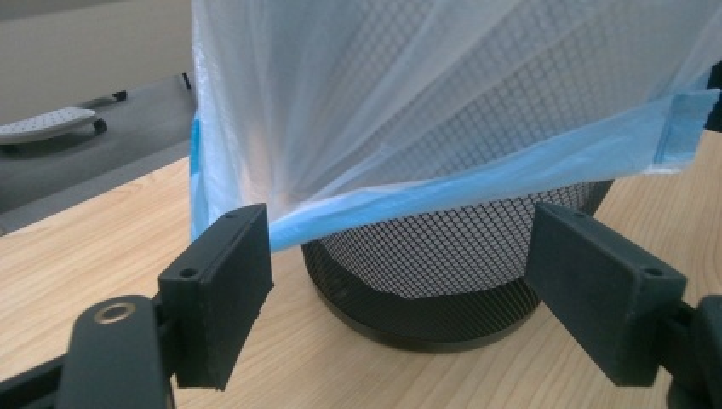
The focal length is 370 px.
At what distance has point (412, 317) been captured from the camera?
22.2 centimetres

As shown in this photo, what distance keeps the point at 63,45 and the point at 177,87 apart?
3.160ft

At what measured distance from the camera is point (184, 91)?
1984mm

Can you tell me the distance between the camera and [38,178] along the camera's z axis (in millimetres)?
1405

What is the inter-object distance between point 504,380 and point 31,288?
0.34m

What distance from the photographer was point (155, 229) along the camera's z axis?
32.4 centimetres

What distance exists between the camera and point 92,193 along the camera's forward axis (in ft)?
4.35

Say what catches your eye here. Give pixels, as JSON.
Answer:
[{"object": "bag", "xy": [477, 171]}]

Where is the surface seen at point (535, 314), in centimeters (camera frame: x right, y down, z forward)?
(11.8, 7.5, 25.3)

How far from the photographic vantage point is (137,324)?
0.06 metres

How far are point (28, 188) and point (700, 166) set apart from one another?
1.86 m

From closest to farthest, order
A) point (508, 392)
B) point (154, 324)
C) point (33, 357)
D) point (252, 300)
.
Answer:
point (154, 324) < point (252, 300) < point (508, 392) < point (33, 357)

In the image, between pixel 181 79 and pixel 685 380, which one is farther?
pixel 181 79

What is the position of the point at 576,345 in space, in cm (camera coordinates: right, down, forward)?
(13.7, 9.0, 23.5)

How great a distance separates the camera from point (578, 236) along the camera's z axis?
0.09 m

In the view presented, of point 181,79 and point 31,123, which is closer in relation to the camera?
point 31,123

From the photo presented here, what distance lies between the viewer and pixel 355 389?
219 millimetres
